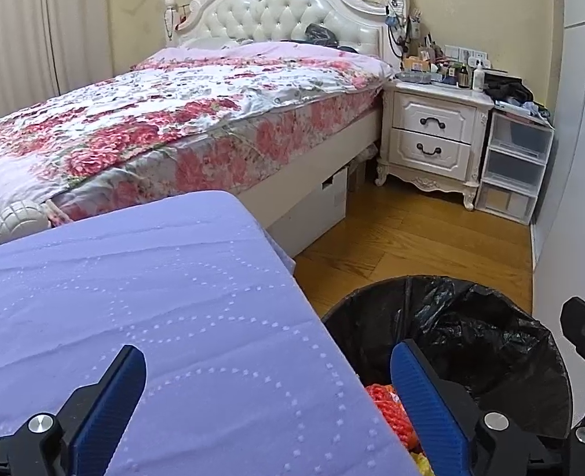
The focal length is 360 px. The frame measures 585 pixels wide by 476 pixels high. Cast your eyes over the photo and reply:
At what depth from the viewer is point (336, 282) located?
1.243 m

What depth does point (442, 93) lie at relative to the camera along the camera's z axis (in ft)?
4.779

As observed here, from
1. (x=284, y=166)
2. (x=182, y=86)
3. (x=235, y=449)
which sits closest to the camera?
(x=235, y=449)

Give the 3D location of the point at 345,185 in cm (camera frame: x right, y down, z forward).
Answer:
(23.1, -22.6, 152.4)

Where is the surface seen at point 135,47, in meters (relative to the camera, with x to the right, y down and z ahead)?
(-1.430, -1.819, 2.760)

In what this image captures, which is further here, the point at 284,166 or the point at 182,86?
the point at 182,86

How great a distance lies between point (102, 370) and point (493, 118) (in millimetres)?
1747

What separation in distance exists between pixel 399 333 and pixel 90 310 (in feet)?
1.027

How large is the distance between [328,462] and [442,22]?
7.021 ft

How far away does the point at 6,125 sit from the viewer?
108.8 centimetres

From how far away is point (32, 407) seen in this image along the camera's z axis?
0.169 meters

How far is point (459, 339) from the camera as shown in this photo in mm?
352

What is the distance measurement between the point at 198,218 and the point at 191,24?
2.660 m

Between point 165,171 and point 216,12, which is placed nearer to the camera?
point 165,171

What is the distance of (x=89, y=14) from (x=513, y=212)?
3.420 meters

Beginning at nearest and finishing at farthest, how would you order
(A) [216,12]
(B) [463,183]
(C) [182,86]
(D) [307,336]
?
(D) [307,336] → (C) [182,86] → (B) [463,183] → (A) [216,12]

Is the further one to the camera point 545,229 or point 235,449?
point 545,229

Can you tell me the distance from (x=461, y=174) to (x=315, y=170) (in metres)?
0.820

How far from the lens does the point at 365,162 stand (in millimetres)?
1748

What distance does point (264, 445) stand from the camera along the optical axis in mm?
165

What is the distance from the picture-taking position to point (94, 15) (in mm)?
2283

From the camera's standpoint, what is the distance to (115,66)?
2696 millimetres

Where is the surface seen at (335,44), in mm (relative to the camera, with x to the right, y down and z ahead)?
(264, -1113, 1830)
